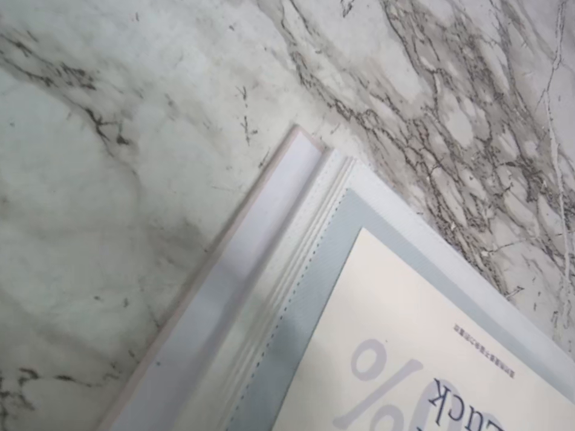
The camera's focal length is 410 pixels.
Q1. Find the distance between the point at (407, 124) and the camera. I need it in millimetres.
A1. approx. 201 mm

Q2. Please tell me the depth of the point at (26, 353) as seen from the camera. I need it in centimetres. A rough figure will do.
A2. approx. 10 cm

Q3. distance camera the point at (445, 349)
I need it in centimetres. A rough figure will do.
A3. approx. 15 cm

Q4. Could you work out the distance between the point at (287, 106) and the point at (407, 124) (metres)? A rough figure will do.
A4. approx. 0.07 m

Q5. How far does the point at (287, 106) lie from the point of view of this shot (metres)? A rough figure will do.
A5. approx. 0.17 m

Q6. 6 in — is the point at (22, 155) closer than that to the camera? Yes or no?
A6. yes

